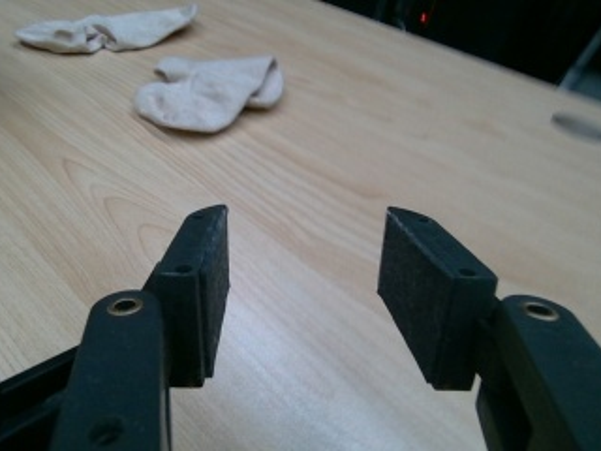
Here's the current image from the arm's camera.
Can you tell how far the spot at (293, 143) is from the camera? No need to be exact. 289 millimetres
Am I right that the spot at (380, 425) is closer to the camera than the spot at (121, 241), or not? yes
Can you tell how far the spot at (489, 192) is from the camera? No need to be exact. 284 millimetres
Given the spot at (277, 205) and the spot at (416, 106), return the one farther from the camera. the spot at (416, 106)
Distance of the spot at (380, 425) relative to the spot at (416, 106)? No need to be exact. 289 millimetres
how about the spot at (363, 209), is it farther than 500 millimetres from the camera no
